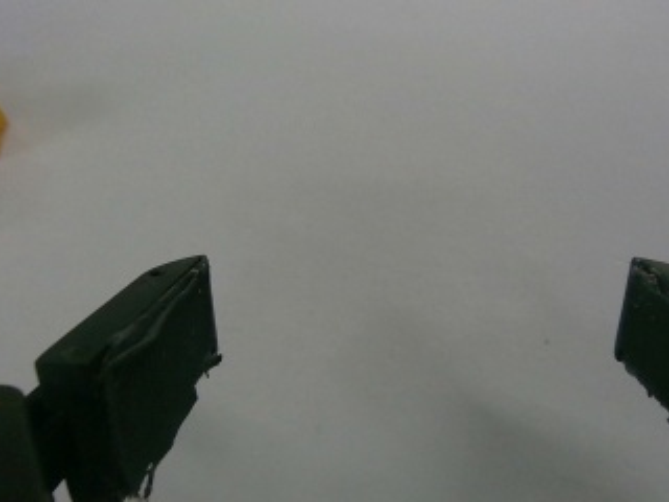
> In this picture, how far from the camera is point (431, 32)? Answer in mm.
243
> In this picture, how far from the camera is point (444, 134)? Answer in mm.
195
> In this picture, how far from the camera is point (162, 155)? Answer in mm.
203
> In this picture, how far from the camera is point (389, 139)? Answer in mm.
196
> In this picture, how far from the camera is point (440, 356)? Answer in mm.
138
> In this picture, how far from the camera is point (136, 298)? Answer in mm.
77
